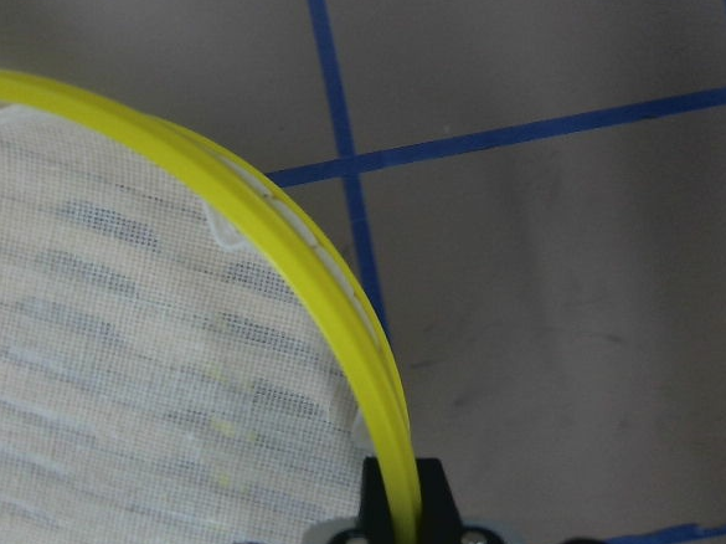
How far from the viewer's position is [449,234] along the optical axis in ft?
1.107

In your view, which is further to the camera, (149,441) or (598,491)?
(598,491)

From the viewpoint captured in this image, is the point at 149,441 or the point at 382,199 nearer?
the point at 149,441

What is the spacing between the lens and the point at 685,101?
339 millimetres

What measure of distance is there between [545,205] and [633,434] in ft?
0.474

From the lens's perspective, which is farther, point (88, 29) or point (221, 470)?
point (88, 29)

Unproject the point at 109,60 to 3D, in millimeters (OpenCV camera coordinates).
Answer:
(-149, -124, 337)

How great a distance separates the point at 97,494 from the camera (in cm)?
16.3

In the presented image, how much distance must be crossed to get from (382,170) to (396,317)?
86mm

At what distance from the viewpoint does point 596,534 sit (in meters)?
0.336

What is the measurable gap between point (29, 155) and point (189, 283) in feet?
0.170

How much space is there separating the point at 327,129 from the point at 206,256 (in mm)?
205

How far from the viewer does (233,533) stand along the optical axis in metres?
0.157

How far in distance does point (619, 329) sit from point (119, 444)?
283mm

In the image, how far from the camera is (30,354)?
0.519 feet

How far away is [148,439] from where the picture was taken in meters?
0.159

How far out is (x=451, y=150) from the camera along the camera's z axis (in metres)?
0.337

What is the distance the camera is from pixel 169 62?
0.337 metres

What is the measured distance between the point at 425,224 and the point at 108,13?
0.224 m

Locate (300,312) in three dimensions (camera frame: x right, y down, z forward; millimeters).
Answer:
(-16, 10, 148)

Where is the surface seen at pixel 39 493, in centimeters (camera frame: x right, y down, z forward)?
(-9.4, 6.5, 16.5)
